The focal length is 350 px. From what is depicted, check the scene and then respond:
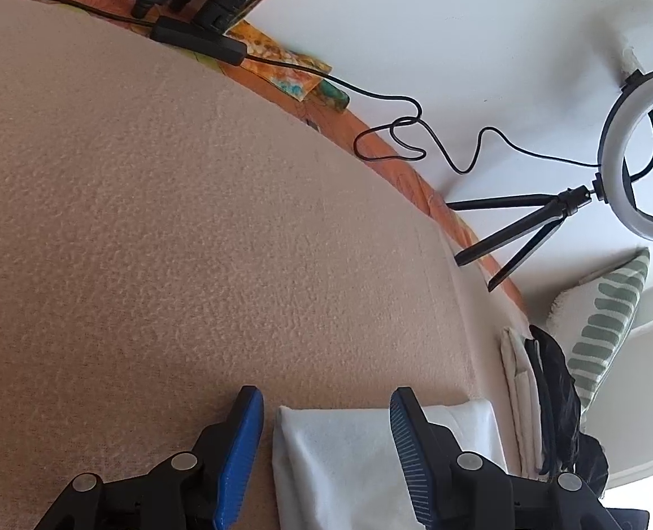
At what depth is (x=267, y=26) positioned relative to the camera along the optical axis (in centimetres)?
25.0

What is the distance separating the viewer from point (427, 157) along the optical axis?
413 millimetres

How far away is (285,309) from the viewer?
0.503ft

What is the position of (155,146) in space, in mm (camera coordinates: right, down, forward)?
(-76, -55, 137)

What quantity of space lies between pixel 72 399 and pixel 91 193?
0.241ft

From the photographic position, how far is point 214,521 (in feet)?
0.19

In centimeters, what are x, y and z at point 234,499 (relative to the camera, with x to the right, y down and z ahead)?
(-2.4, 5.9, 7.1)

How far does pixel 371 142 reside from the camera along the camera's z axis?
1.136 ft

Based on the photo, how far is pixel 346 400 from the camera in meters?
0.16

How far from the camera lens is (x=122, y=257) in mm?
107

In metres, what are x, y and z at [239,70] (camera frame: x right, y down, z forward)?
(-0.063, -0.145, 0.222)

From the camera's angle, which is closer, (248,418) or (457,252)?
(248,418)

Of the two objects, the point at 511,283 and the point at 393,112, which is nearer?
the point at 393,112

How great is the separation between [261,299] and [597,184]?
1.413ft

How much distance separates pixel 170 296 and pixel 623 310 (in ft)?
3.29

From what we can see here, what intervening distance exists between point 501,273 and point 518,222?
10.2 centimetres

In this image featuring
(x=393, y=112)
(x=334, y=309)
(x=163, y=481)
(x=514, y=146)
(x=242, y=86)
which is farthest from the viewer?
(x=514, y=146)

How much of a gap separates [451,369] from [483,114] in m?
0.29

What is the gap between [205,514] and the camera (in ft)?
0.20

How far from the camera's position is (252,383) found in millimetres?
123

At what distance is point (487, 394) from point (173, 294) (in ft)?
1.03

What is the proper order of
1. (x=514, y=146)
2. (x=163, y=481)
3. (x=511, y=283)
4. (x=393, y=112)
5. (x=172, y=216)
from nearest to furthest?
(x=163, y=481)
(x=172, y=216)
(x=393, y=112)
(x=514, y=146)
(x=511, y=283)
